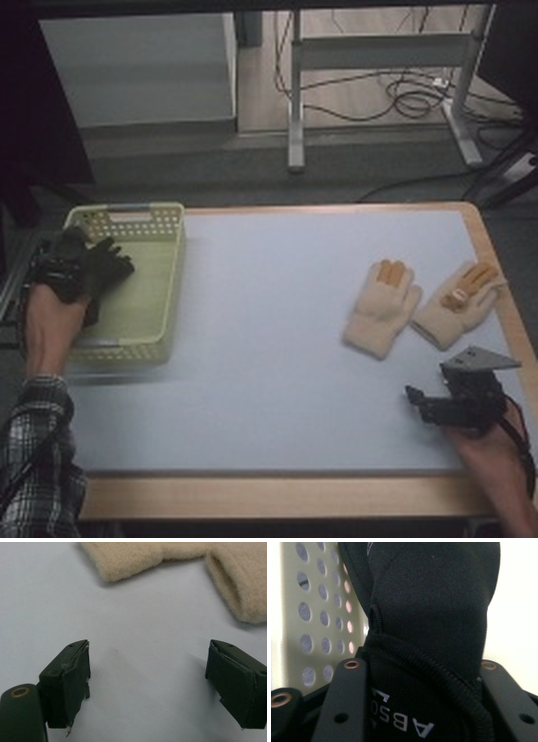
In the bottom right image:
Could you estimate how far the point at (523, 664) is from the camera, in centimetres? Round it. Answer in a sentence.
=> From the lens, the point at (523, 664) is about 14 centimetres away.
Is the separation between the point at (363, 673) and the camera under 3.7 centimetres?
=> no
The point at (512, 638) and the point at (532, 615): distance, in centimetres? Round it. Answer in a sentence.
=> The estimated distance from the point at (532, 615) to the point at (512, 638) is 2 centimetres.
